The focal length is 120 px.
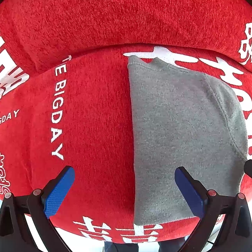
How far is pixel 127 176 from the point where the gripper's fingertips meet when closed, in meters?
0.079

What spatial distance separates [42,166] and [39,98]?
19.0 cm

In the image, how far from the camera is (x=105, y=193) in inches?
7.57

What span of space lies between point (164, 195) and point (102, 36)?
1.070ft

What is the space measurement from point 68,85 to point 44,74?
129 millimetres

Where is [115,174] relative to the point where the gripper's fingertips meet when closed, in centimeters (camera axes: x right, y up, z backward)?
(-1.4, -4.5, -6.7)

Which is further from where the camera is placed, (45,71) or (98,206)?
(45,71)

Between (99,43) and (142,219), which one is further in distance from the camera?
(99,43)

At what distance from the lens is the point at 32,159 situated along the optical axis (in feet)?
0.775

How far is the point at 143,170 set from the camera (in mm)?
162

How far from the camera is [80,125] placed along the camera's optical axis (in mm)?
222

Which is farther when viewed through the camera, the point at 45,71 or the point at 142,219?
the point at 45,71

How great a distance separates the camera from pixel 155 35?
20.4 cm

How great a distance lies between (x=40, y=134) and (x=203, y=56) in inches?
18.55

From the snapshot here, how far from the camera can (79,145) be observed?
215 millimetres

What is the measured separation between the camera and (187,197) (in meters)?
0.077

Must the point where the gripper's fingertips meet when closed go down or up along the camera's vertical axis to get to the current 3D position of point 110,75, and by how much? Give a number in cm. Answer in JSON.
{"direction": "up", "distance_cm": 14.8}

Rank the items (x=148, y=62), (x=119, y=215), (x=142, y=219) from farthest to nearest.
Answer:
1. (x=148, y=62)
2. (x=119, y=215)
3. (x=142, y=219)

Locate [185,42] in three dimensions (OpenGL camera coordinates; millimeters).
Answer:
(144, 201, -208)

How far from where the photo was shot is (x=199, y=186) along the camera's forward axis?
7.0 centimetres

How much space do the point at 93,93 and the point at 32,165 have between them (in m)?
0.250

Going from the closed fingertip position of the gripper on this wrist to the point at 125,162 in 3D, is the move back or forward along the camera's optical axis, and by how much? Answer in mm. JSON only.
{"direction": "forward", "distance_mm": 69}

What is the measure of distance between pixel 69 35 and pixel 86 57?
0.078 m

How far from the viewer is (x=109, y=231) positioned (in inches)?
7.03

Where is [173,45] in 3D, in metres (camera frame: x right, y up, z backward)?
(0.116, 0.199, -0.227)

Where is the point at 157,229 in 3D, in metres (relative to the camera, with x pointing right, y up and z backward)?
(0.065, -0.207, -0.166)

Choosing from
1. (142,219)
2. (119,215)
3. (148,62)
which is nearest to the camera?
(142,219)
